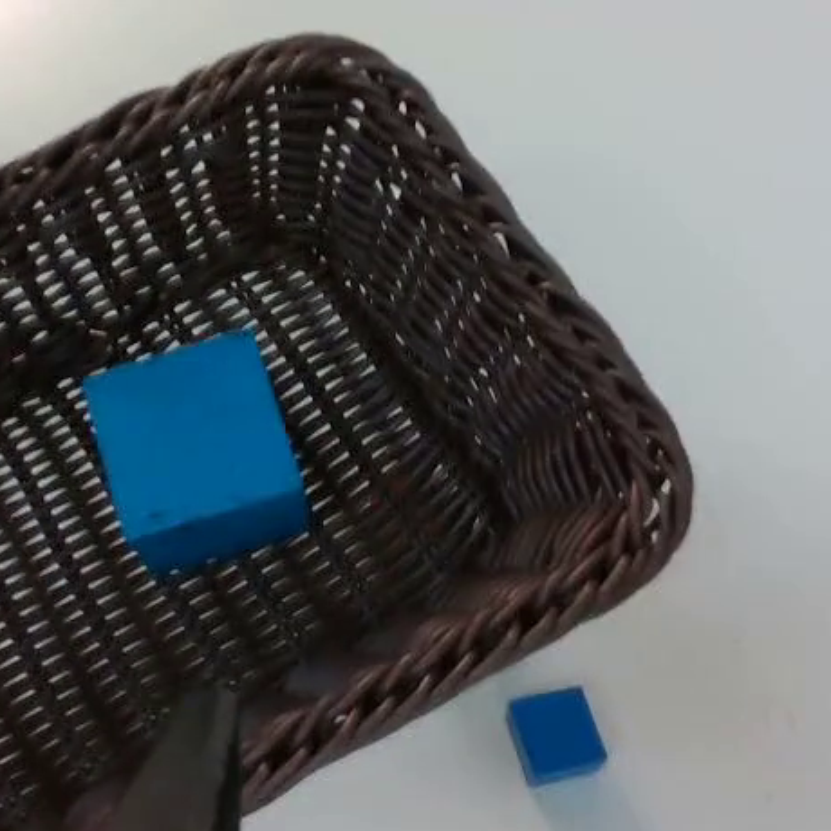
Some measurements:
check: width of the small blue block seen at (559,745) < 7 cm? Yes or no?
yes
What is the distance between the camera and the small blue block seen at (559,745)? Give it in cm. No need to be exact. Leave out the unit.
42
